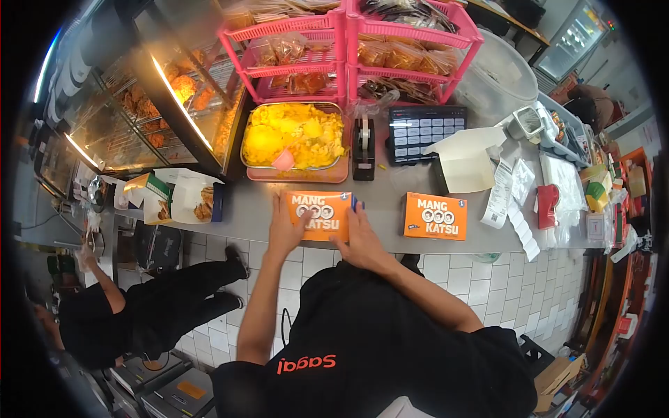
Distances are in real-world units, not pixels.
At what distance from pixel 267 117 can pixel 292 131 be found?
0.333 feet

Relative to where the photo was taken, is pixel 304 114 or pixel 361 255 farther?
pixel 304 114

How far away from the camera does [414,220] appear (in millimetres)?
504

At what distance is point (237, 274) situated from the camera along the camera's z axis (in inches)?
53.77

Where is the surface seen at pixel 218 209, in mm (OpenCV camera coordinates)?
(-374, 14, 584)

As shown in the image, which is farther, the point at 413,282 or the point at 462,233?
the point at 462,233

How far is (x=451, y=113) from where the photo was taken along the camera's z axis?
513 mm

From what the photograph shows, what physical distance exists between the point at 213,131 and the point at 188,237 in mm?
1305

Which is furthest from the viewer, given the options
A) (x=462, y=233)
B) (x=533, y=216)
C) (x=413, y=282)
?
(x=533, y=216)

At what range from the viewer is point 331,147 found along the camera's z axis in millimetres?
534

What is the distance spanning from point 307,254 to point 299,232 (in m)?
0.953

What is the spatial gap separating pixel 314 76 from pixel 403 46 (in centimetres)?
30.8

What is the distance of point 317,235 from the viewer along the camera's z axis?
503 millimetres

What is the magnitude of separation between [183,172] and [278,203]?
15.29 inches

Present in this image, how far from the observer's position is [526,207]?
541mm

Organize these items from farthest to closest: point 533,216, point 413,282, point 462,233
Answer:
point 533,216
point 462,233
point 413,282

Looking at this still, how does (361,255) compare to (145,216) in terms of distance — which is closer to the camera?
(361,255)

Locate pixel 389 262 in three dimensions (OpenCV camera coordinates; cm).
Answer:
(9.6, 11.3, 40.1)

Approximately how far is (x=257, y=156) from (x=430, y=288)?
1.772ft

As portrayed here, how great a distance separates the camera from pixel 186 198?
0.613m

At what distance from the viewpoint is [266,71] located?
18.68 inches

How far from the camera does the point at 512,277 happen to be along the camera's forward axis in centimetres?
124.9

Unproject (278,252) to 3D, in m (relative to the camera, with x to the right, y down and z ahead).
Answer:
(-0.131, 0.102, 0.434)
